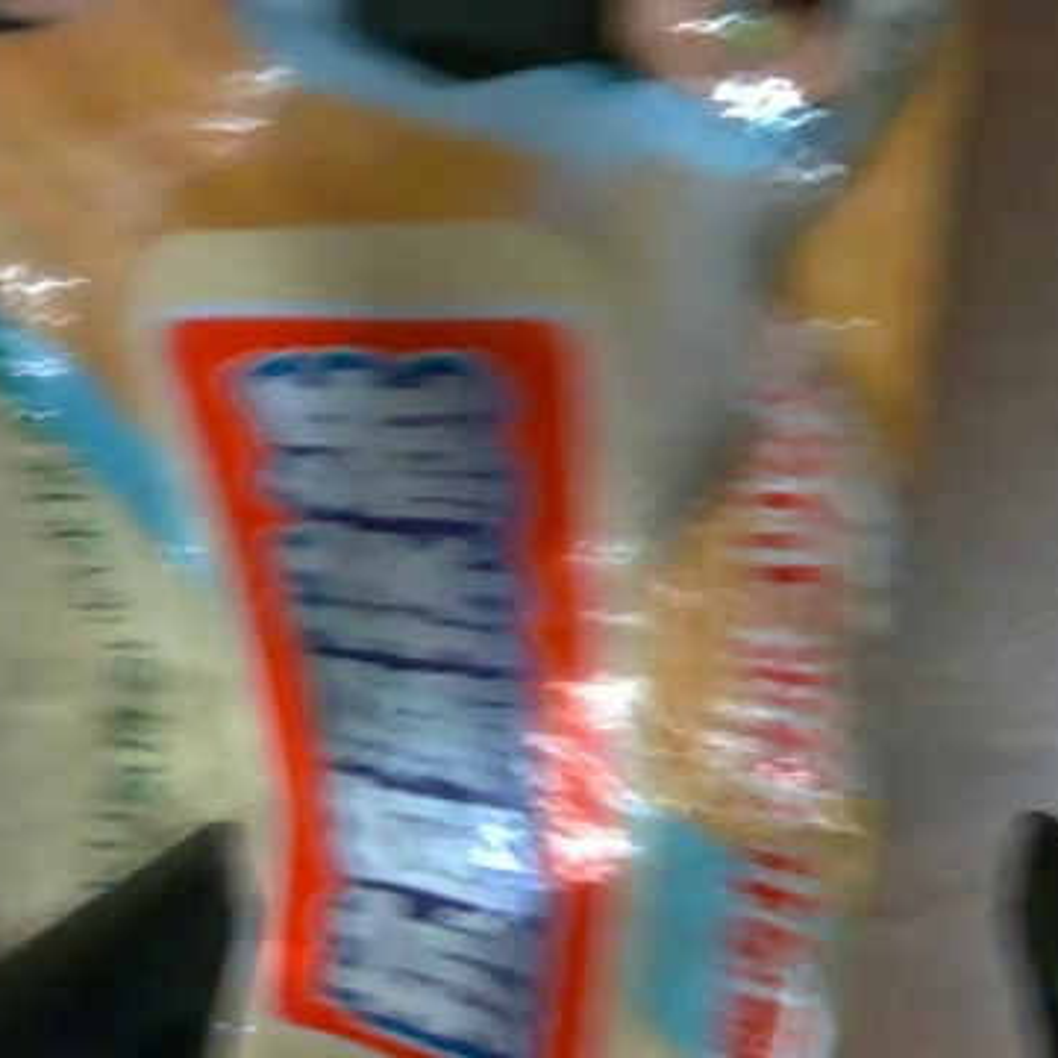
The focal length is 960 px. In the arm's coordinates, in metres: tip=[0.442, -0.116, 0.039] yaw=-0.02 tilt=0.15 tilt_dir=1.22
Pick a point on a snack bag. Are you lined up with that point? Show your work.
Snack bag: pixel (368, 318)
Where the gripper would land: (624, 862)
Offset right in the image ~ -0.023 m
Offset up in the image ~ 0.053 m
Image right, in the arm's axes = (cos(yaw), sin(yaw)) = (cos(-0.02), sin(-0.02)) = (1.000, -0.020)
Image up, in the arm's axes = (-sin(yaw), cos(yaw)) = (0.020, 1.000)
Move = offset right * image right + offset up * image up = -0.023 * (1.000, -0.020) + 0.053 * (0.020, 1.000) = (-0.022, 0.053) m
Goal = tip + move = (0.442, -0.116) + (-0.022, 0.053) = (0.420, -0.063) m
Distance to move = sqrt((-0.022)**2 + 0.053**2) = 0.057 m
Lined up (within 0.02 m)? 0.057 >= 0.02, so no
